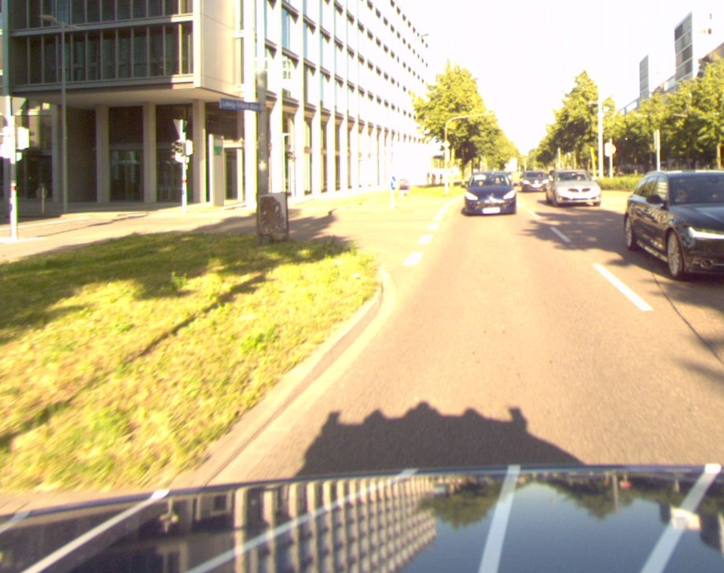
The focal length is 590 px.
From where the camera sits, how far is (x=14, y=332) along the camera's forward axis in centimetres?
784

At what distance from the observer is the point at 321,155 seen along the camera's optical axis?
5062cm

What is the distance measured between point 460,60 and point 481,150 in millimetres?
20857

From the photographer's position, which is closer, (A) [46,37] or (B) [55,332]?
(B) [55,332]

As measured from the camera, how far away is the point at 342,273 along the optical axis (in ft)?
31.9

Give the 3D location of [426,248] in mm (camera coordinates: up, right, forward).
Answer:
(795, 1476, 12972)

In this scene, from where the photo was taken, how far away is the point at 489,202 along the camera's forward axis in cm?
1840

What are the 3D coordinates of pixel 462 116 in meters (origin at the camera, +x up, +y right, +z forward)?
(13.98, 8.36, 47.32)

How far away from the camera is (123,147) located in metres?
46.8

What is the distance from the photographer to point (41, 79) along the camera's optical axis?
138 feet

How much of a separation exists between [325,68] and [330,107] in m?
3.73

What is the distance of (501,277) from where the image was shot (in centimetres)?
923

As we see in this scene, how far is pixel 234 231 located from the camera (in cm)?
1960

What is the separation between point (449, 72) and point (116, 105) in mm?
24458

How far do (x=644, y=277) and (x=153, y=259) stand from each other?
1062 centimetres

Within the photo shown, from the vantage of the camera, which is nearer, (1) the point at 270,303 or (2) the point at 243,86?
(1) the point at 270,303

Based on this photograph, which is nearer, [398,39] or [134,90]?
[134,90]

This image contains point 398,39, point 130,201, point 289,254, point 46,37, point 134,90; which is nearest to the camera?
point 289,254

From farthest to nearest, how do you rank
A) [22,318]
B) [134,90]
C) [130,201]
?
[130,201], [134,90], [22,318]

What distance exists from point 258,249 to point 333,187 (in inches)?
1651

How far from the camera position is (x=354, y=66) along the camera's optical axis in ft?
195

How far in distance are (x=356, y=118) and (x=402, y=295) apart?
54.1 meters

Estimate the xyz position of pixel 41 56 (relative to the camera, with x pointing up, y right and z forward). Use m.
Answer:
(14.90, -19.66, 41.83)
